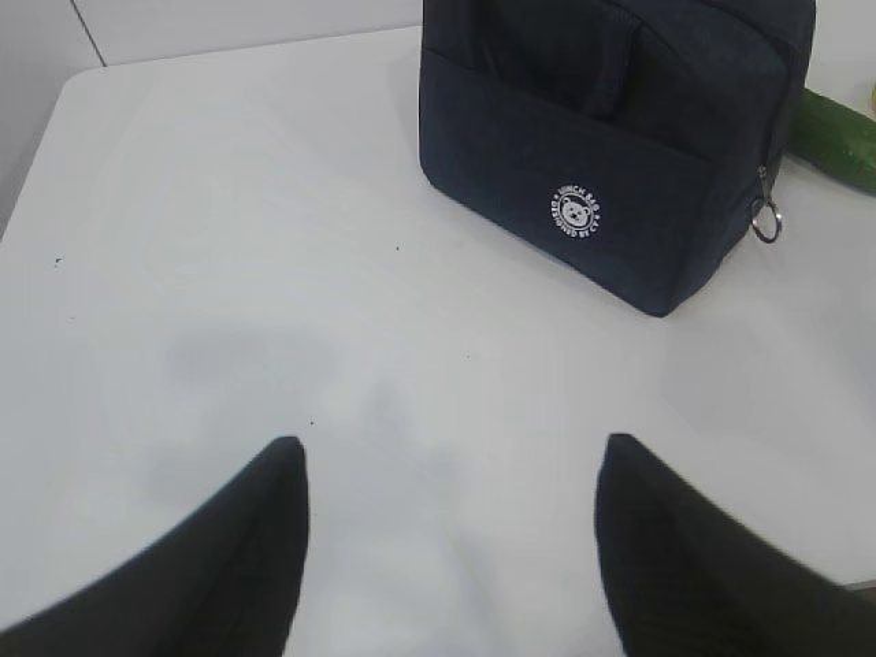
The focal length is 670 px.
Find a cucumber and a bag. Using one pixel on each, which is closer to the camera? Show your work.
Cucumber: at (838, 134), depth ≈ 47.8 cm
Bag: at (616, 137), depth ≈ 36.6 cm
Compare the depths: 36.6 < 47.8
Answer: bag
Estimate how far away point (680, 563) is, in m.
0.082
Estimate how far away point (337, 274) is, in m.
0.460
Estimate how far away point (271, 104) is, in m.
0.579
